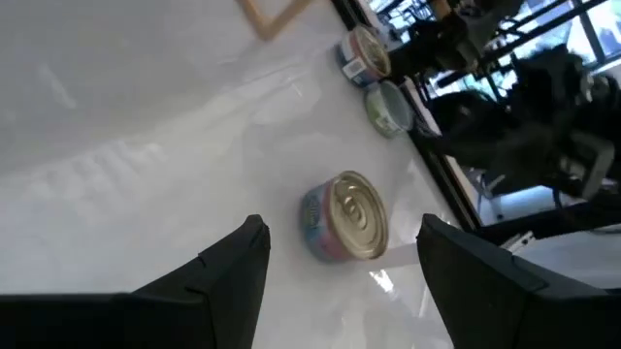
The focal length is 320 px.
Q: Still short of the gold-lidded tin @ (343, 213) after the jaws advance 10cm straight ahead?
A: yep
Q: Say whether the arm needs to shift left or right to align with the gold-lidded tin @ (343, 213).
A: right
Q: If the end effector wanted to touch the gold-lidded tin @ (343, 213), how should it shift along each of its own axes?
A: right by 1.6cm, down by 6.8cm, forward by 15.2cm
